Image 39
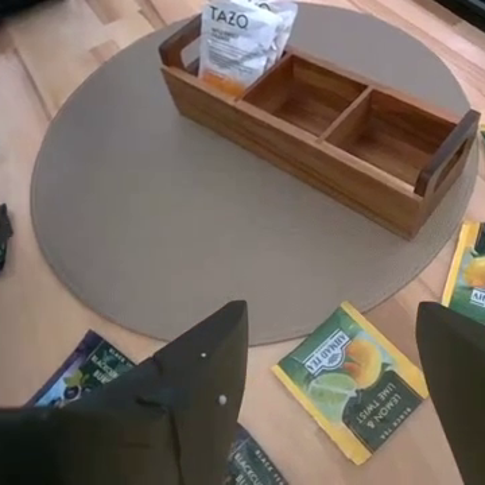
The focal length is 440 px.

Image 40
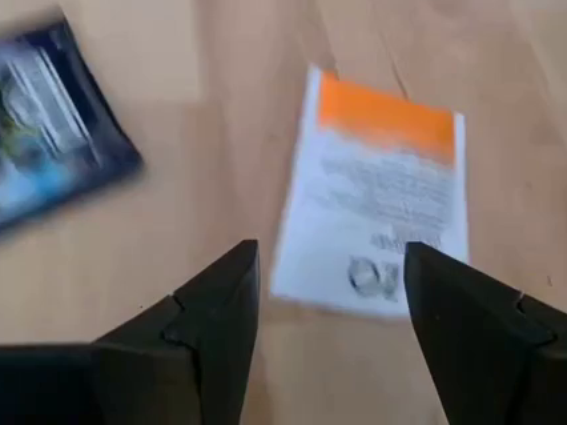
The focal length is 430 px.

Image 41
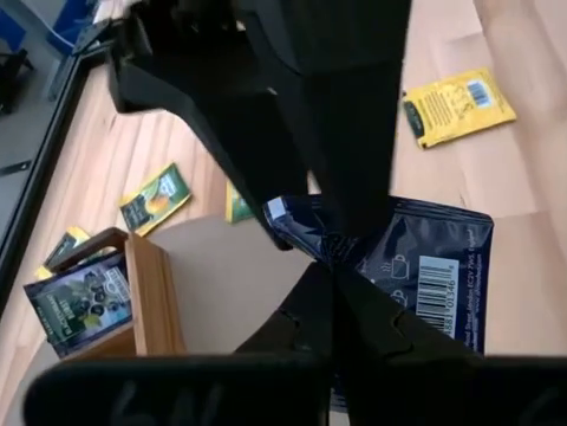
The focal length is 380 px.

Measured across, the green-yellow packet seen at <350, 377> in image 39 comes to 7.3 cm.
